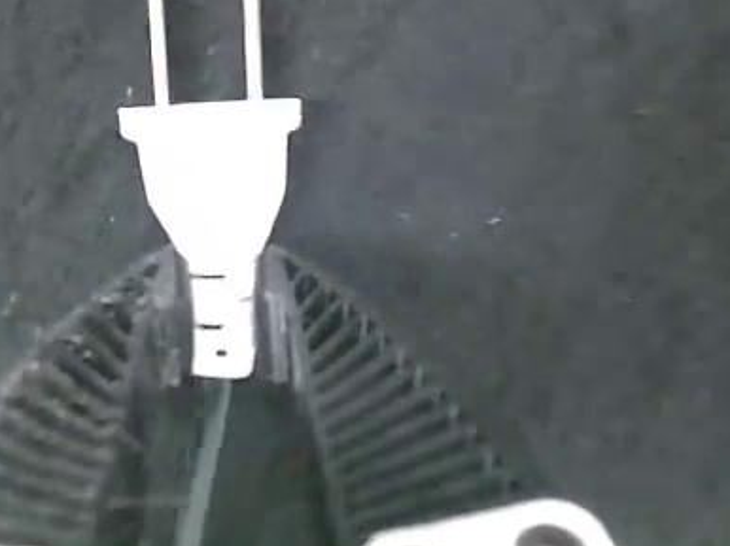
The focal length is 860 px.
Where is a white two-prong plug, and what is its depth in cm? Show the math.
Pixel: (210, 165)
Edges: (140, 167), (285, 195)
Apparent size = √((285 - 140)² + (195 - 167)²) = 148 px
True size ≈ 2.1 cm
Distance = focal length · true size / apparent size = 860 · 2.1 / 148 = 12.2 cm
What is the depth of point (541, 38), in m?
0.13
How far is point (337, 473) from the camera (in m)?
0.09
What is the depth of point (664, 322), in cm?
13.8
